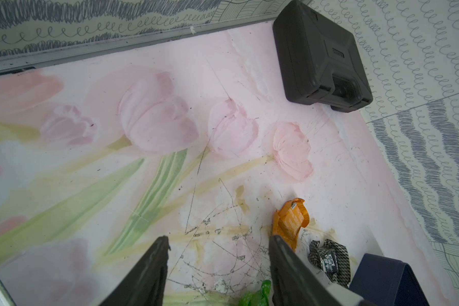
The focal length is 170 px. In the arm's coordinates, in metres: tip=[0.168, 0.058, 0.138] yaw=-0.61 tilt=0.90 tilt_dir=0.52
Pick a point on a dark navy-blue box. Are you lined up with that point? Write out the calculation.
Dark navy-blue box: at (391, 281)
Where the gripper would land if lowered vertically: (169, 227)
Gap right in the picture ≈ 0.365 m
Gap up in the picture ≈ -0.090 m
Picture right, in the arm's axes = (cos(yaw), sin(yaw)) = (cos(-0.61), sin(-0.61)) = (0.820, -0.573)
Picture up, in the arm's axes = (-sin(yaw), cos(yaw)) = (0.573, 0.820)
Move = gap right * picture right + gap up * picture up = 0.365 * (0.820, -0.573) + (-0.090) * (0.573, 0.820) = (0.248, -0.283) m
New position = tip + move = (0.168, 0.058) + (0.248, -0.283) = (0.416, -0.225) m
Distance to move = sqrt(0.248^2 + (-0.283)^2) = 0.376 m
Lined up (within 0.02 m)? 0.376 >= 0.02, so no
